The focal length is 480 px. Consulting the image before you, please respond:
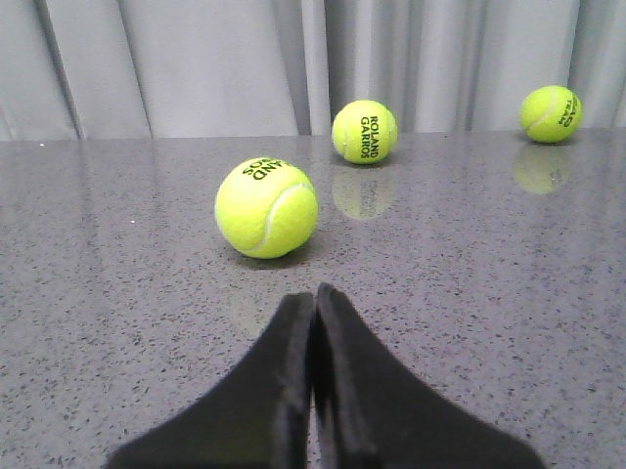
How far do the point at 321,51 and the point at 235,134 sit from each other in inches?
6.19

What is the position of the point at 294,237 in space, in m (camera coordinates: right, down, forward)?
(-0.012, 0.016, 0.310)

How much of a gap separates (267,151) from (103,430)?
1.357ft

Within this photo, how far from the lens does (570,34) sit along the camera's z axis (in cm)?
58.4

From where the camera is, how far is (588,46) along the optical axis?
0.602 metres

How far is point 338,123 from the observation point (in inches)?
19.76

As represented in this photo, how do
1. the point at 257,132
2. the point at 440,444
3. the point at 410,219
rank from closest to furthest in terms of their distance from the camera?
the point at 440,444 → the point at 410,219 → the point at 257,132

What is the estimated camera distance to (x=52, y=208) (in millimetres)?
433

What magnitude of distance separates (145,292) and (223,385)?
0.786ft

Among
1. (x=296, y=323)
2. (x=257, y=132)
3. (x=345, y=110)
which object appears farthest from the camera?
(x=257, y=132)

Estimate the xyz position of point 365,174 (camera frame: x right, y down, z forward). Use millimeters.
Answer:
(53, -39, 490)

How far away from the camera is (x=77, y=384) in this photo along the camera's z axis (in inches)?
8.87

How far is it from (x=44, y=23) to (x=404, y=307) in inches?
22.94

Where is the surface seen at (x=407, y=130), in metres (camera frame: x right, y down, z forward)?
(0.126, -0.111, 0.648)

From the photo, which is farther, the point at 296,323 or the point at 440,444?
the point at 296,323

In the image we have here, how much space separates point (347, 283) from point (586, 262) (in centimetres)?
15.6

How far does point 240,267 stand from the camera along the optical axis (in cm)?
32.1

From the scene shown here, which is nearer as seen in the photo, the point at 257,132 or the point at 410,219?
the point at 410,219

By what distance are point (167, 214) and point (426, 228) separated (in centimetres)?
21.7

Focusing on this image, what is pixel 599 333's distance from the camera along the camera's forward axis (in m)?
0.246

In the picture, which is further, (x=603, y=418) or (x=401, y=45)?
(x=401, y=45)

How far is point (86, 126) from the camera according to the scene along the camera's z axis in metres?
0.644

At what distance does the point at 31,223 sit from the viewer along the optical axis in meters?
0.404
